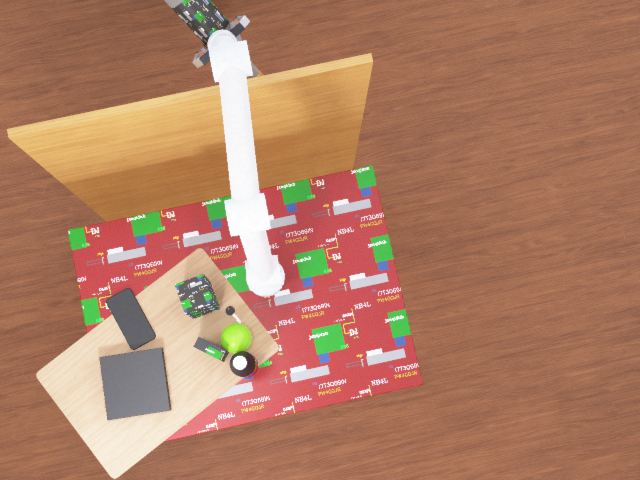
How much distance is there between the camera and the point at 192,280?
2.461 meters

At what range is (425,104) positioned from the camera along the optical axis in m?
3.620

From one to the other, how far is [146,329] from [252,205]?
0.701 meters

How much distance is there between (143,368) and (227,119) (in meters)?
0.766

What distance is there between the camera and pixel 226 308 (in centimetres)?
262.9

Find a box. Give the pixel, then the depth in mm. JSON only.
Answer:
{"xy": [135, 383], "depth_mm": 2575}

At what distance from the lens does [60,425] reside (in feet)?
11.324

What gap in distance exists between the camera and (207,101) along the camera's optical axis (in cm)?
233.5

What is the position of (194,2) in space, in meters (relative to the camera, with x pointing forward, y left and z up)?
(2.327, 0.276, 0.523)

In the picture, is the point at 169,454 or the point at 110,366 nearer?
the point at 110,366

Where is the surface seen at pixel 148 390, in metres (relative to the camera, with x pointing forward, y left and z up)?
(2.572, 0.418, -0.367)

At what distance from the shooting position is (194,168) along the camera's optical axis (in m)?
2.930

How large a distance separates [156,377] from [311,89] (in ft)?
2.607

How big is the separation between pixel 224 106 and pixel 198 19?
0.320 meters

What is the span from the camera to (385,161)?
3590 mm

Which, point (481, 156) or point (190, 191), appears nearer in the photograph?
point (190, 191)

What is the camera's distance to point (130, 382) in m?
2.575

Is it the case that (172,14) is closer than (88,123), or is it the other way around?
(88,123)
